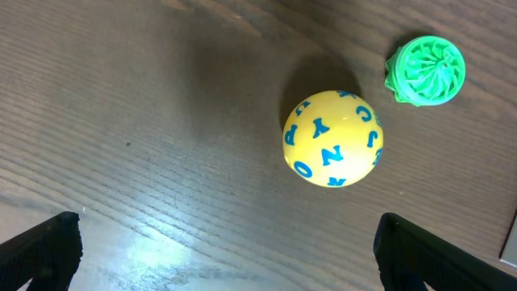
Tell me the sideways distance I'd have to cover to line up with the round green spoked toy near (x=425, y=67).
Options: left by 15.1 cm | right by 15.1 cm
right by 15.1 cm
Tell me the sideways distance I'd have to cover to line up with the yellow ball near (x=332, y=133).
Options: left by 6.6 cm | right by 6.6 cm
right by 6.6 cm
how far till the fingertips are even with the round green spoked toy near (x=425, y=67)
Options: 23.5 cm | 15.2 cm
15.2 cm
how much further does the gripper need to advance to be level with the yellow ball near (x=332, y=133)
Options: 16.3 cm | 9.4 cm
9.4 cm
